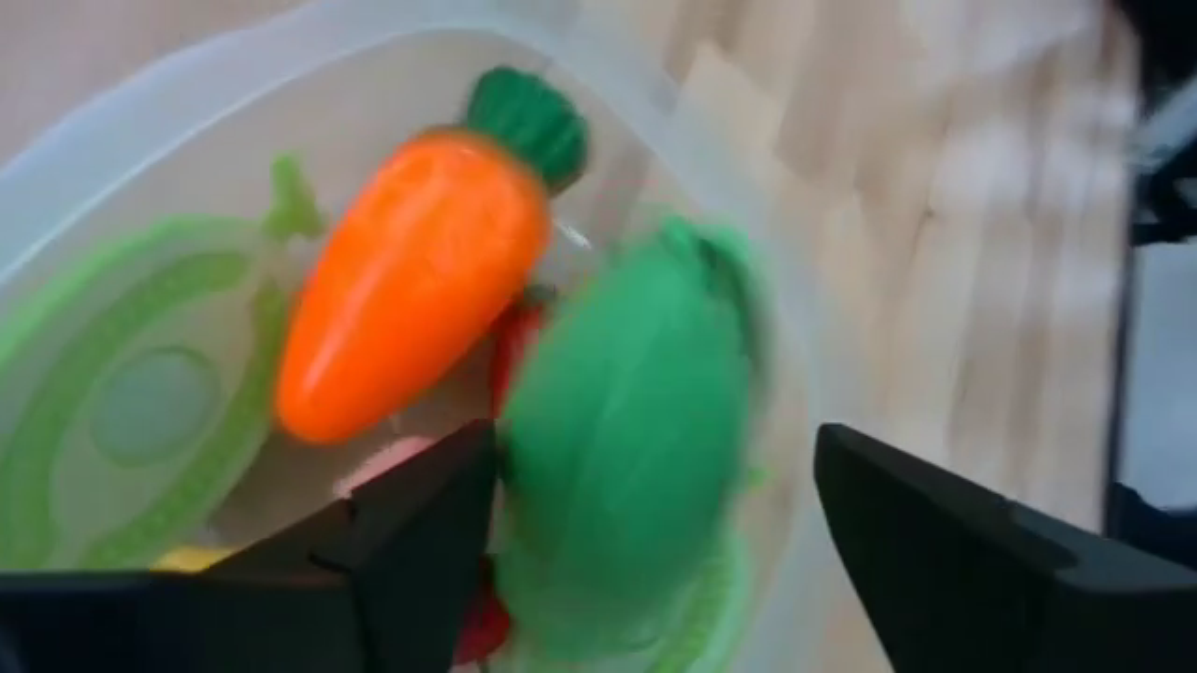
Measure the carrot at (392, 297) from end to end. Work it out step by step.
True size ≈ 9.7 cm
Edge pixels: (284, 423), (563, 98)
Size in pixels = sqrt((563 - 284)^2 + (423 - 98)^2) = 428 px
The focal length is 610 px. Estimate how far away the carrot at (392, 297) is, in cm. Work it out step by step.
Distance from the camera = focal length * true size / size in pixels = 610 * 9.7 / 428 = 13.8 cm
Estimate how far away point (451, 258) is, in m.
0.130
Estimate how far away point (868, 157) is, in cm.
28.2
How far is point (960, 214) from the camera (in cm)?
31.5
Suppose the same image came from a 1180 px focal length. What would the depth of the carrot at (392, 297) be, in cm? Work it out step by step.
Distance from the camera = focal length * true size / size in pixels = 1180 * 9.7 / 428 = 26.7 cm
